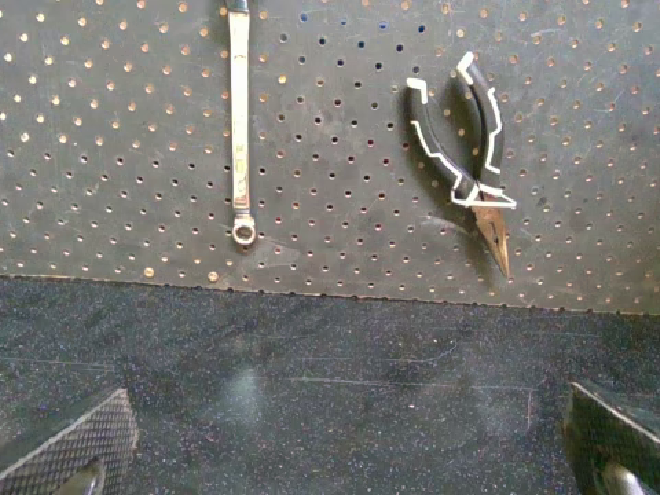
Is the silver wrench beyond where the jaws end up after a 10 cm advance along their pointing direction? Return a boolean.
True

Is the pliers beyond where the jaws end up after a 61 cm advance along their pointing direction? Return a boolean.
False

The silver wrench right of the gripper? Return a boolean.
False

